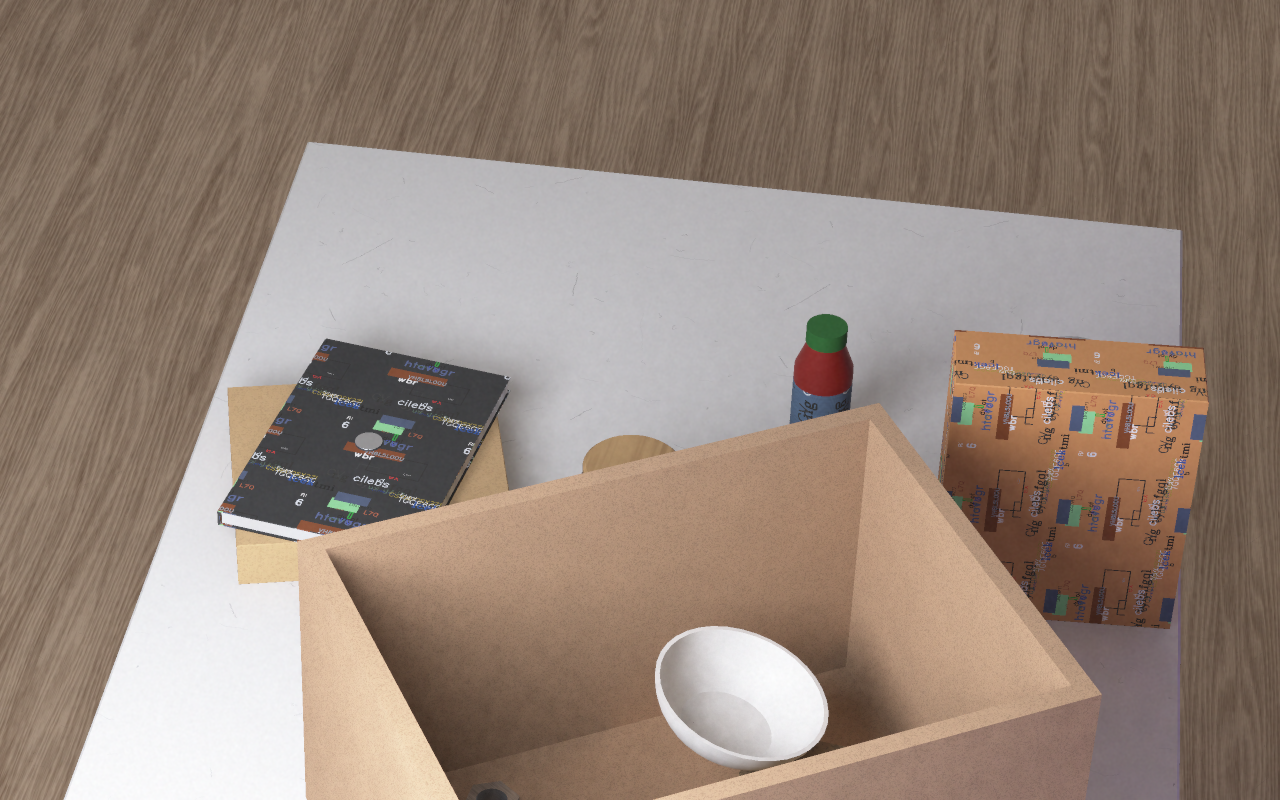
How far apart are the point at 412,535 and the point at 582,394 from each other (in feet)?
1.601

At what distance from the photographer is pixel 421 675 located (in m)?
2.218

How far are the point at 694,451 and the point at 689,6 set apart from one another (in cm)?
212.4

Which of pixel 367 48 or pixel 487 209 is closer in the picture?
pixel 487 209

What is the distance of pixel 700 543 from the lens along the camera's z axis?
2.249 m

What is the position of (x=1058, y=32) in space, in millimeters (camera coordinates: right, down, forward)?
(516, -453, 4251)

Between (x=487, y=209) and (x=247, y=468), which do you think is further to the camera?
(x=487, y=209)

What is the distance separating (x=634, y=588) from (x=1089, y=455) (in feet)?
1.085

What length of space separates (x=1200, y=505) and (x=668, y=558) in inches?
55.13

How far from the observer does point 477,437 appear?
248.8cm

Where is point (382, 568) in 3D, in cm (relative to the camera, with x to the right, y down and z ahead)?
(-16.1, 10.5, 215.0)

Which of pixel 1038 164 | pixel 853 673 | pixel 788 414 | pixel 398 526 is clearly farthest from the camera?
pixel 1038 164

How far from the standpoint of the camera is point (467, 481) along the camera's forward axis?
2469 mm

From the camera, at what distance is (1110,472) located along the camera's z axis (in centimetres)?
234.1

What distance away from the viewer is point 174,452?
3.540 meters

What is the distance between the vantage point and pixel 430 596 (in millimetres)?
2180

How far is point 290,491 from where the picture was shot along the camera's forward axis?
7.980 ft
